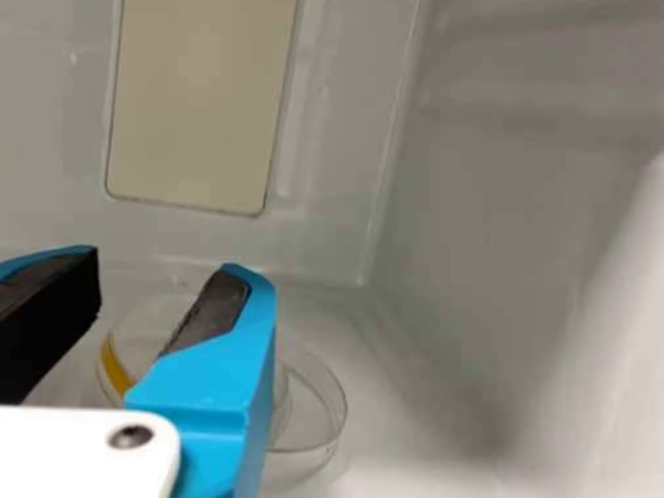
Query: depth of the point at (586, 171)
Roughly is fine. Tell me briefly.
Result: It's roughly 21 cm from the lens.
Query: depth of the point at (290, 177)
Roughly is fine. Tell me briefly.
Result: It's roughly 36 cm from the lens.
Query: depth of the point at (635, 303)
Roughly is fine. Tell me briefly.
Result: It's roughly 18 cm from the lens.
